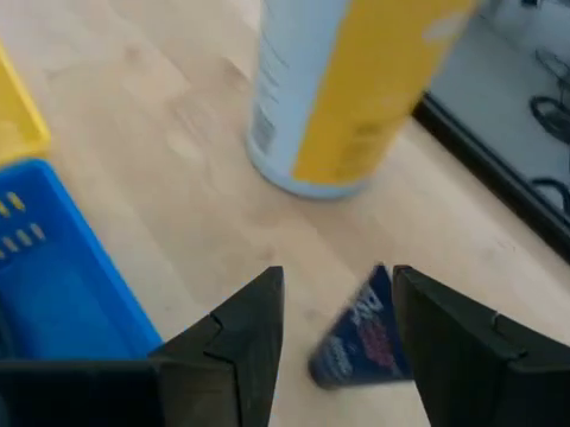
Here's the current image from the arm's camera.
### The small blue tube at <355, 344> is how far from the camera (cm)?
16.8 cm.

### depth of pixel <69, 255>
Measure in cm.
Pixel <69, 255> sits about 22.7 cm away.

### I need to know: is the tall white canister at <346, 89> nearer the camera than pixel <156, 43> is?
Yes.

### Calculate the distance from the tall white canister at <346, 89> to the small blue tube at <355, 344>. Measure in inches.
roughly 4.9 in

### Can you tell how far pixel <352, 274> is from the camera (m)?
Close to 0.258 m.

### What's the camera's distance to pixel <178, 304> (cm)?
It's roughly 22.8 cm from the lens.

